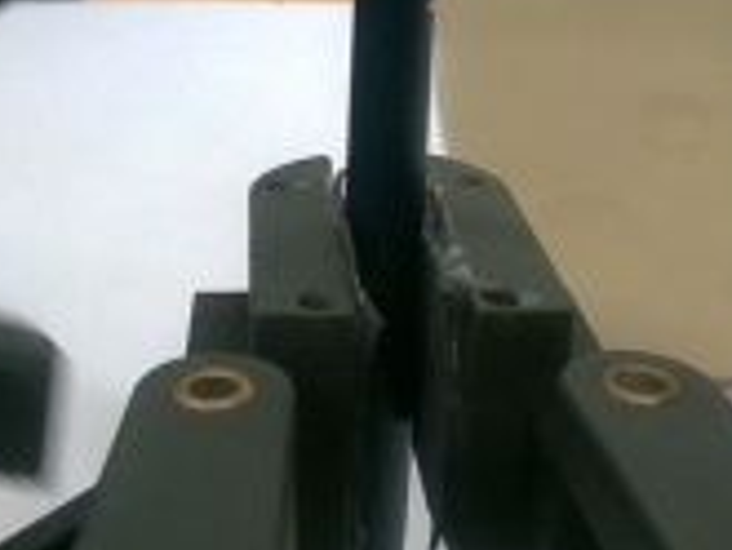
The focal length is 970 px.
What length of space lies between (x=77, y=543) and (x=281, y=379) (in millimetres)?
23

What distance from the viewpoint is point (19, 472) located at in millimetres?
140

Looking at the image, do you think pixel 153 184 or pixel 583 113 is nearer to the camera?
pixel 583 113

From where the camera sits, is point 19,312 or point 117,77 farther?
point 117,77

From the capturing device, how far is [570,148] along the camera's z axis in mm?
210

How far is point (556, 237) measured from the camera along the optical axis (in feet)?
0.747

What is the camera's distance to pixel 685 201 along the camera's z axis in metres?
0.205

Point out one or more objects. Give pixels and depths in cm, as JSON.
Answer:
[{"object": "pencil", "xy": [392, 6], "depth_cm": 9.5}]

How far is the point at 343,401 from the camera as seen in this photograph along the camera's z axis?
8.2 centimetres

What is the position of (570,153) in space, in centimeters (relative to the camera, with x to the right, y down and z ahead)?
(4.4, -2.6, 21.1)

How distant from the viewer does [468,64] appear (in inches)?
8.24

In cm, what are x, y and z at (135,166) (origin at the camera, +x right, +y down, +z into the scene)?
(-9.1, -4.3, 37.6)

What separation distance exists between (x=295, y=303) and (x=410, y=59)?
3.0cm

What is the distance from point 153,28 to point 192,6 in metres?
0.025

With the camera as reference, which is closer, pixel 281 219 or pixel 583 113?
pixel 281 219

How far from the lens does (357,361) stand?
0.082 m

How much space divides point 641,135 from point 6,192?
268 millimetres

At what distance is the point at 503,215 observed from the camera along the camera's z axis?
10.0 cm
